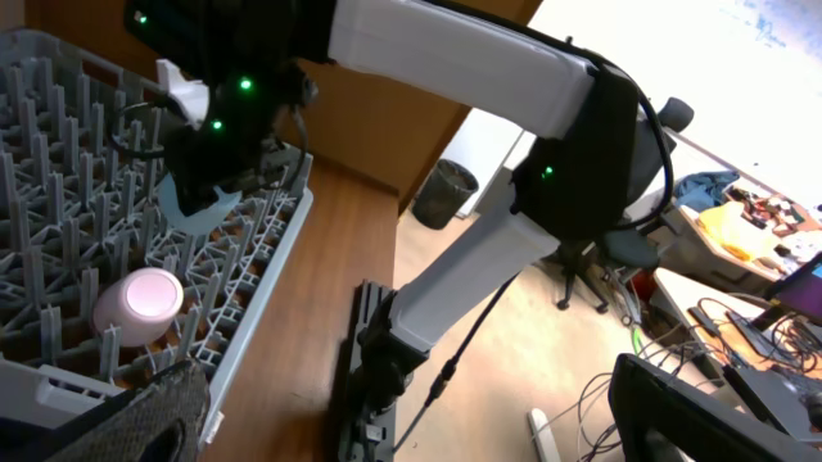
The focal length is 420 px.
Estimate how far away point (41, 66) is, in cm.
61.2
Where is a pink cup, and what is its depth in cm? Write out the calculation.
Position in the image: (138, 306)
Endpoints: (121, 333), (160, 268)
Size in pixels = √((160 − 121)² + (333 − 268)²) = 76 px
Actual size ≈ 7.0 cm
Depth = focal length × actual size / size in pixels = 420 × 7.0 / 76 = 38.7 cm
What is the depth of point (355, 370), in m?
0.536
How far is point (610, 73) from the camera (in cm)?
26.3
